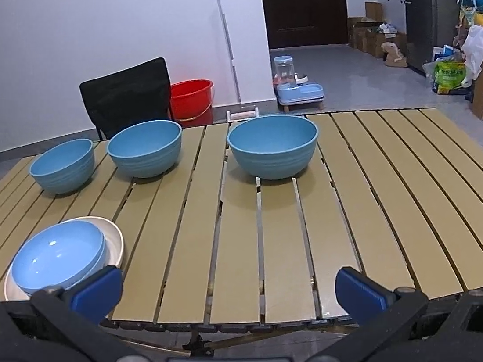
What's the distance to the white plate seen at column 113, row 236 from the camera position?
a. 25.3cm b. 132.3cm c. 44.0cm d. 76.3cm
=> c
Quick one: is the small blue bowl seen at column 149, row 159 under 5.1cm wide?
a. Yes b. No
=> b
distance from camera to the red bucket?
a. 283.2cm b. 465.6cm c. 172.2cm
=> c
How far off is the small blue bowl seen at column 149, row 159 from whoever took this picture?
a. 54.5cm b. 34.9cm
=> a
